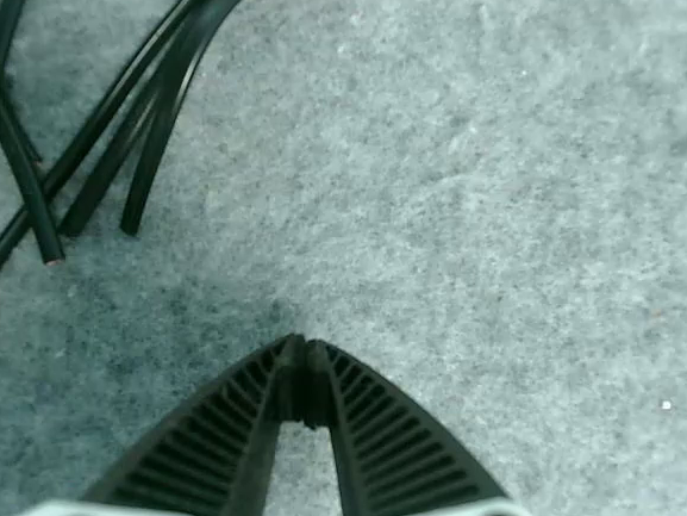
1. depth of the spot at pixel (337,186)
0.146m or so.
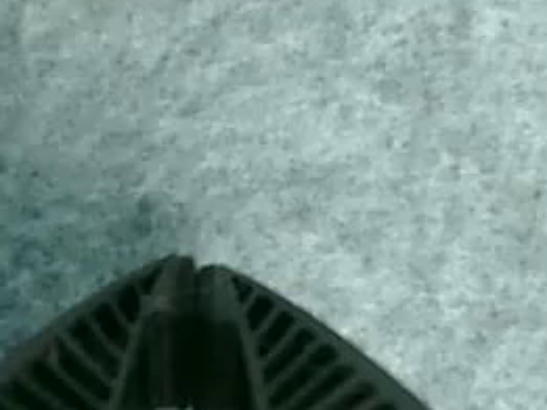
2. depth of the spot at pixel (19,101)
0.142m or so.
